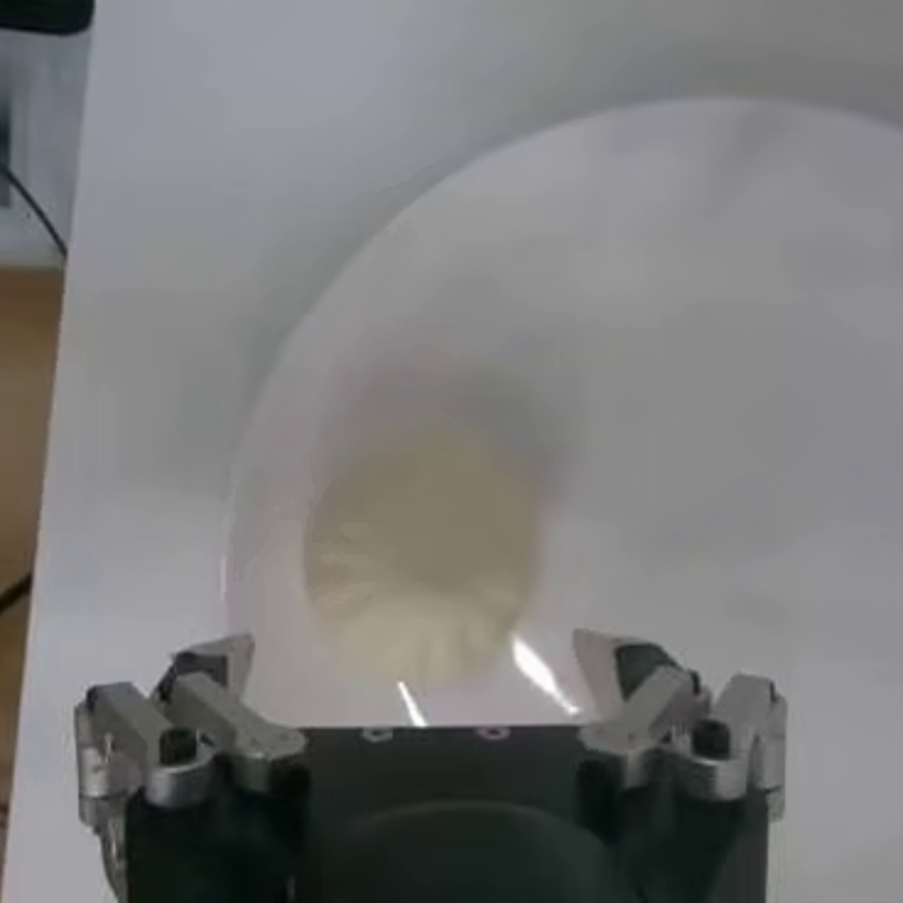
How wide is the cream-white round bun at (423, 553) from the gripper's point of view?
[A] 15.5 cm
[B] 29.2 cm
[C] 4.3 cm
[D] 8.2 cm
[D] 8.2 cm
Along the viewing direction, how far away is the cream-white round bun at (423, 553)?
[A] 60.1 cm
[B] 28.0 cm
[B] 28.0 cm
